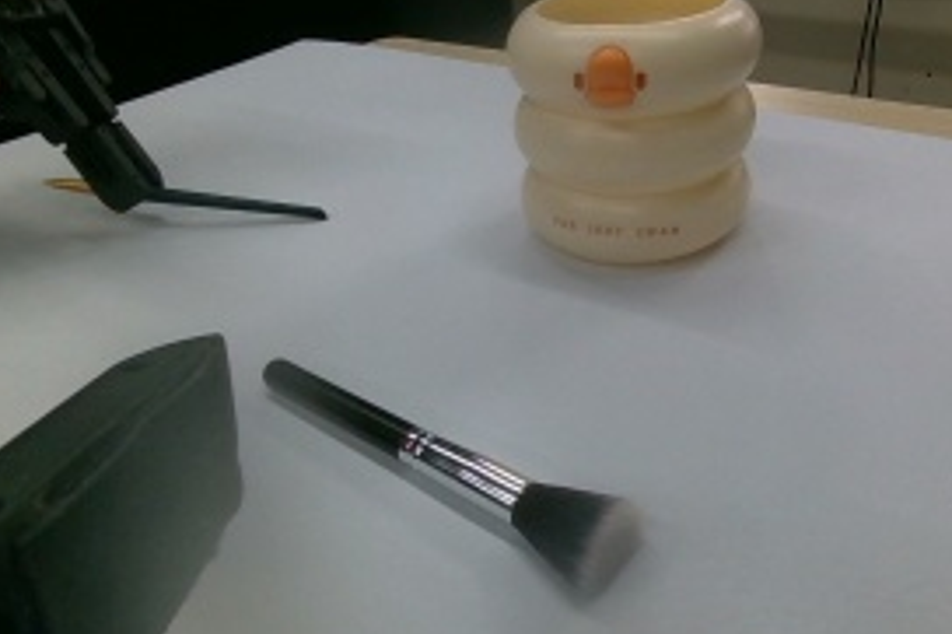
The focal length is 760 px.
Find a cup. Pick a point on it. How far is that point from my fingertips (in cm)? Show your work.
Where the fingertips would meet: pixel (591, 354), depth ~ 11.2 cm
Cup: pixel (631, 54), depth ~ 26.8 cm
Ahead = object depth - fingertip depth = 26.8 - 11.2 = 15.6 cm
Right of the fingertips ~ 2.7 cm
Down from the fingertips ~ -9.6 cm
Total distance = sqrt(ahead**2 + right**2 + down**2) = sqrt(15.6**2 + 2.7**2 + (-9.6)**2) = 18.5 cm
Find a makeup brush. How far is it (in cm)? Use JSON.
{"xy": [575, 527], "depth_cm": 19.2}
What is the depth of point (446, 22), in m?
1.312
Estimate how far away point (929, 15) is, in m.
1.330
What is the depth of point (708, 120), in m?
0.290
